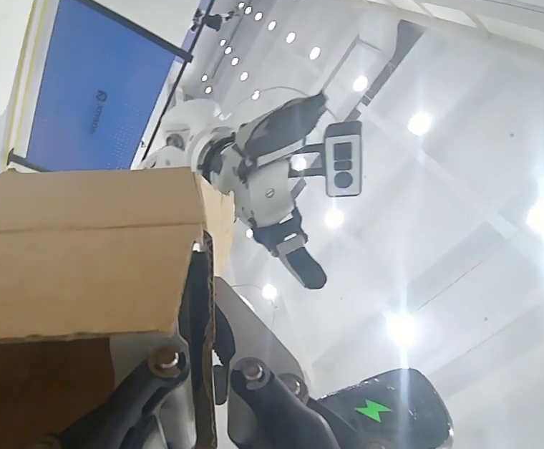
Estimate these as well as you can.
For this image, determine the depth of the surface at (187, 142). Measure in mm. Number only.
379
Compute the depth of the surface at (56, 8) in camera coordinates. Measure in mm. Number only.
2375
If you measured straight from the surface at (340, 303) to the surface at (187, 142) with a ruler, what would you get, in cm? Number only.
471.6
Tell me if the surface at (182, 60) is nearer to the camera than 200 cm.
no
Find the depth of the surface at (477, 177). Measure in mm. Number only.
4401
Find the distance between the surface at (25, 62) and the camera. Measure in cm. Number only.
246.8
